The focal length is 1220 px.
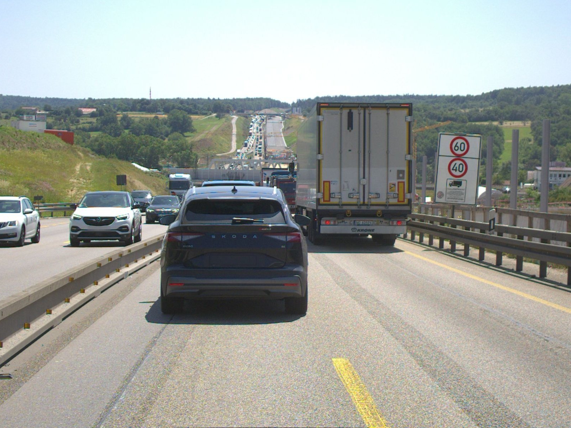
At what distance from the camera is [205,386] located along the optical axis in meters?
9.77

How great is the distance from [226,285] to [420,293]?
18.2 feet

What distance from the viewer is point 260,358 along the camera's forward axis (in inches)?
442

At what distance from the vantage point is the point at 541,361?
11351 millimetres

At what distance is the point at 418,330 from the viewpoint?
13.9 m

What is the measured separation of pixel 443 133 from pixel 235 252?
2133cm

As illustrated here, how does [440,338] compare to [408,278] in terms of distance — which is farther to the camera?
[408,278]

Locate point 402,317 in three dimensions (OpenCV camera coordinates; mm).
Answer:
(1446, 1275, 15190)

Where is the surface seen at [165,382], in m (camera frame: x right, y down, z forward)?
(-0.97, 1.35, 9.86)

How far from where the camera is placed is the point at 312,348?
12.0 m

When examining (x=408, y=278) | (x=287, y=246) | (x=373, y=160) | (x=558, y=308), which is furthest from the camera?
(x=373, y=160)

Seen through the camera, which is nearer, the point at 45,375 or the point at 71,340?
the point at 45,375

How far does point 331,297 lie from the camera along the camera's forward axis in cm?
1795

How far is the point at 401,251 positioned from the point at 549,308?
15.1 m

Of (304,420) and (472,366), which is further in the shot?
(472,366)

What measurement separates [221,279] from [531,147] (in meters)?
34.8

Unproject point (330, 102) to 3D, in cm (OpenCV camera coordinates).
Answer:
(120, -297, 3282)

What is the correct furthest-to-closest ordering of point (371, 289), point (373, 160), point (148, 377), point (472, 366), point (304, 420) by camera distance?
point (373, 160) → point (371, 289) → point (472, 366) → point (148, 377) → point (304, 420)

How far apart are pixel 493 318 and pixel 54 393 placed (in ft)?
24.2

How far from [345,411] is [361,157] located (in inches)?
971

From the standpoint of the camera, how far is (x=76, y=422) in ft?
26.7

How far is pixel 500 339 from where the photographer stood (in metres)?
13.1

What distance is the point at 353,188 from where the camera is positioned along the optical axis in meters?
33.0
